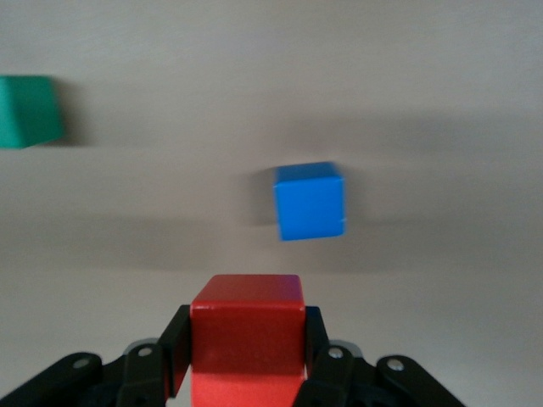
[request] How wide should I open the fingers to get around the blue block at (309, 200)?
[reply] Somewhere near 2.0 inches.
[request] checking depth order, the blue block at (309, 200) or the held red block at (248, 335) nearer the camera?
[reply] Should be the held red block.
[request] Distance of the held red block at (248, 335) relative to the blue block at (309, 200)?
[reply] That's roughly 5.0 inches.
